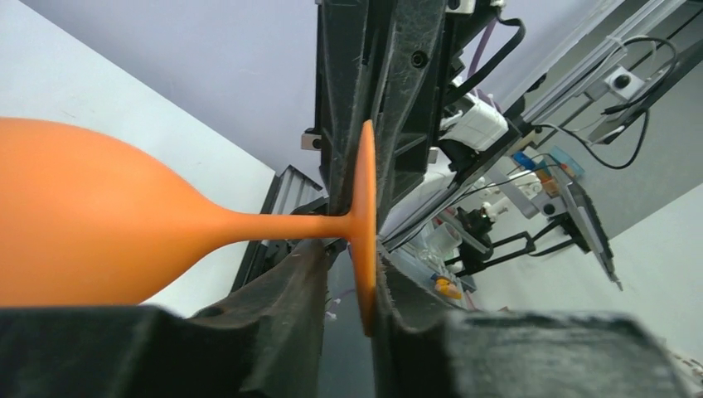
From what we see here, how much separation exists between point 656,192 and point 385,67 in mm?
2671

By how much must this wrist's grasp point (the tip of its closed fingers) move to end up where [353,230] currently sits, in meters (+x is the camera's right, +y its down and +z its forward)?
(0.004, -0.008, -0.029)

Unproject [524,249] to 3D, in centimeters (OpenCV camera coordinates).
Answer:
(85.6, 23.4, 182.6)

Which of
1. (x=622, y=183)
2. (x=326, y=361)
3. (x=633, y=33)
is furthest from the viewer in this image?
(x=622, y=183)

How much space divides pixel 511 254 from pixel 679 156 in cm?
133.3

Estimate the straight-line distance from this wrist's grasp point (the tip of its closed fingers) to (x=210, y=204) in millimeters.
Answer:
54

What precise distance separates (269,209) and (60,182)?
55.9cm

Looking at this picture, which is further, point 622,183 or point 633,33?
point 622,183

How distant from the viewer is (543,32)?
684mm

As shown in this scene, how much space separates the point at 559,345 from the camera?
3.1 cm

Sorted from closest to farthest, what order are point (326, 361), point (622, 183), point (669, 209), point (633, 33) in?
point (326, 361) < point (633, 33) < point (669, 209) < point (622, 183)

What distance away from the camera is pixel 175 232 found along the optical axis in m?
0.120

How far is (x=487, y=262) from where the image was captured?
179.7 centimetres

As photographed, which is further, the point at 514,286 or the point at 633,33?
the point at 514,286

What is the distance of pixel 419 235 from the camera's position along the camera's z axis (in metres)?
0.965

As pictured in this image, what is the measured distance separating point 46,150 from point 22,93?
516mm

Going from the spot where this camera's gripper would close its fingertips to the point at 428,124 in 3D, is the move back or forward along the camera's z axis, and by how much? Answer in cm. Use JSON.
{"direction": "forward", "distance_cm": 4.1}

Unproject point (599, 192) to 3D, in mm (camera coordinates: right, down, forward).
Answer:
(1657, -71, 2425)

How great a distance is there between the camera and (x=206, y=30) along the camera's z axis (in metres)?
0.642

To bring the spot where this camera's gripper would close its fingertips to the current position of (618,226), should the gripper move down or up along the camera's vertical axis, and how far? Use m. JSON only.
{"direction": "down", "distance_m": 0.130}

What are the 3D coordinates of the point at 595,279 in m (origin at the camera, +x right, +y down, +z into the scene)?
(1.446, 0.458, 2.153)

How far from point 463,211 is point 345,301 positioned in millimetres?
964

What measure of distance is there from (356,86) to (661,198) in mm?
2644

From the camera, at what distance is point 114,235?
11.0 cm

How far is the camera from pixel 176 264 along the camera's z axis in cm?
12.5

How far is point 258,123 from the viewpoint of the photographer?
741mm

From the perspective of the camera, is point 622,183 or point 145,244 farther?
point 622,183
